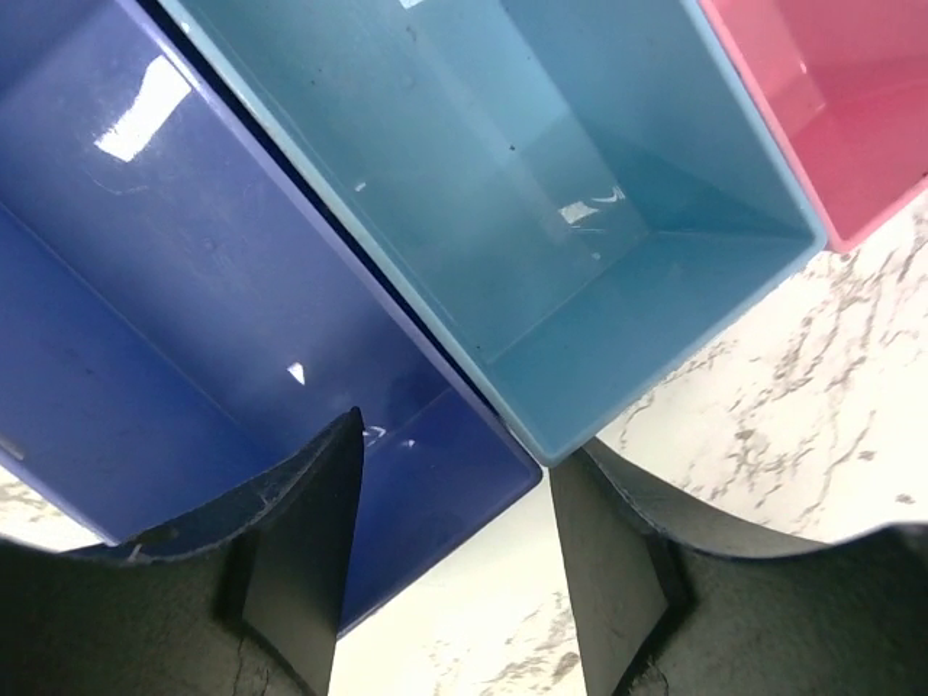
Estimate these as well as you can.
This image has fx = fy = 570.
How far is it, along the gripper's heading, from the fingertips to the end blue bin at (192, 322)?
approximately 3.2cm
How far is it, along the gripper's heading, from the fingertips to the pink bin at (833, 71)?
approximately 8.9cm
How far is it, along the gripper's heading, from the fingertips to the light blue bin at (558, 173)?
approximately 7.1cm
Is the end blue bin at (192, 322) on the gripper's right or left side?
left
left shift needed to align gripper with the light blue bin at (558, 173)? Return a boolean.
false
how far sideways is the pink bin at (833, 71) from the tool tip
right 11.3cm
